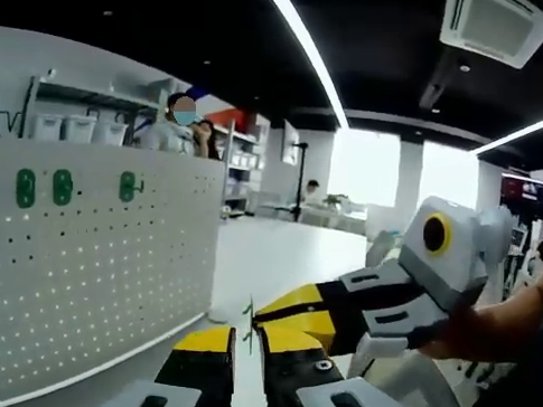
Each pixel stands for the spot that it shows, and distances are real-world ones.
Distance between the point at (271,49) and the point at (178,88) please
Answer:
Straight line: 1.33 meters.
Is the point at (271,49) set back farther from the camera than the point at (429,140)?
Answer:
No
The point at (166,177) is how far from the point at (354,142)?
Answer:
Looks like 5.50 meters.
From the camera's point of view, which is nearer: the point at (354,142) or the point at (344,22)?
Answer:
I'd say the point at (344,22).
Distance of the point at (178,88) from the lens?
Answer:
Depth: 2.65 meters.
what depth is the point at (421,159) at
Answer:
It's roughly 4.67 meters from the lens.
Tell me how far into the scene the point at (166,177) sits, measured from the camera.
Answer:
0.37 meters or so.
